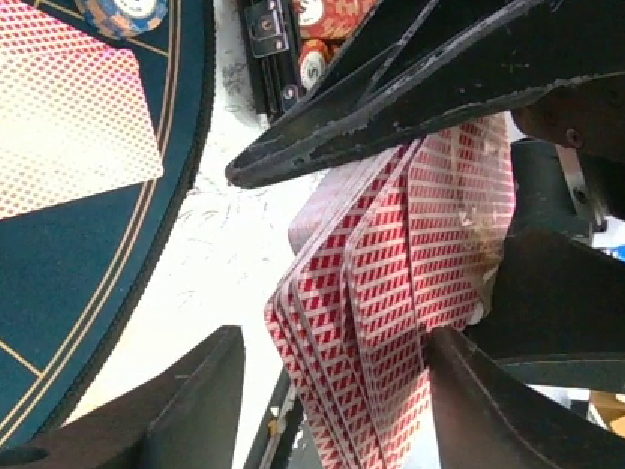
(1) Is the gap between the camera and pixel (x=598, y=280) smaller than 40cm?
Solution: Yes
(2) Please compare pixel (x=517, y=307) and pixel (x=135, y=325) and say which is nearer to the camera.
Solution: Pixel (x=517, y=307)
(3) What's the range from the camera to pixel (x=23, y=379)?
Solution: Roughly 27cm
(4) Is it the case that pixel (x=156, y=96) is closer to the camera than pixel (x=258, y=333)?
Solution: Yes
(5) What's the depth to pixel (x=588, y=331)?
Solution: Roughly 15cm
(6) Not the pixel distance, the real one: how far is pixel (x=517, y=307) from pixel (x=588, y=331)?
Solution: Roughly 2cm
